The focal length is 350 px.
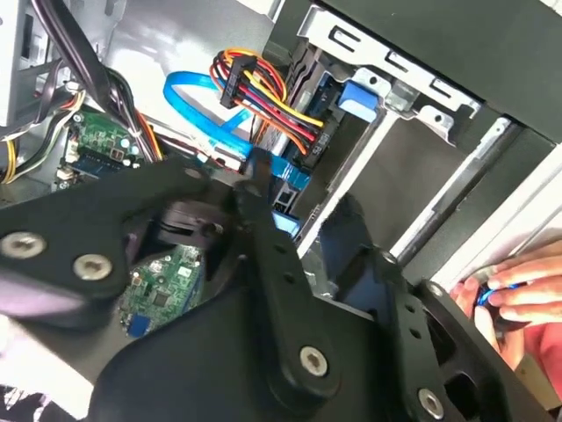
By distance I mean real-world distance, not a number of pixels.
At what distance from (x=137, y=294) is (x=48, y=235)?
1.209 ft

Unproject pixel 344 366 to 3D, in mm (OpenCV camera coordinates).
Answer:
(14, 33, 73)

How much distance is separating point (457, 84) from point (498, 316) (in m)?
0.339

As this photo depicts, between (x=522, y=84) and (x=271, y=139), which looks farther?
(x=271, y=139)

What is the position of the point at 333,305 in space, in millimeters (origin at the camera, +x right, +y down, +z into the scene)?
(14, 24, 89)

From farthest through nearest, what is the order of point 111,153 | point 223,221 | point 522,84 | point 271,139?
point 111,153, point 271,139, point 522,84, point 223,221

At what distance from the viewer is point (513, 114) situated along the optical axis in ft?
0.466

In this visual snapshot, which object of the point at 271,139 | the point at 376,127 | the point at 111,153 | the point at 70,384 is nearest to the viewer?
the point at 70,384

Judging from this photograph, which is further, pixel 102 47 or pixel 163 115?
pixel 163 115

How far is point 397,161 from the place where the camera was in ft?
0.843

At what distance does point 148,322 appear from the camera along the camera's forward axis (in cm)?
42.4

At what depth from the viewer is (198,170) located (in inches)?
4.26

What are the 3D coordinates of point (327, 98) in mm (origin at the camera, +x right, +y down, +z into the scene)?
(22, -51, 161)

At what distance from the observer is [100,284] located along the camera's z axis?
0.063 meters

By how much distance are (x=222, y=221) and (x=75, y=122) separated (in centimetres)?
26.1

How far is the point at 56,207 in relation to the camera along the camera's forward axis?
7.3cm

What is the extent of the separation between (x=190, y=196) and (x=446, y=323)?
8.5cm

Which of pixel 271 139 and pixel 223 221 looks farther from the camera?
pixel 271 139

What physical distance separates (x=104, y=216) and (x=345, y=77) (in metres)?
0.115

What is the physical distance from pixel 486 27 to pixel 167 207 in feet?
0.424

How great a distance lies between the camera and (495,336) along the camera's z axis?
0.396 metres

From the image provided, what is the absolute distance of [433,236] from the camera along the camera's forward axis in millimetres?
173

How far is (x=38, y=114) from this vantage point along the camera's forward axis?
0.230 metres
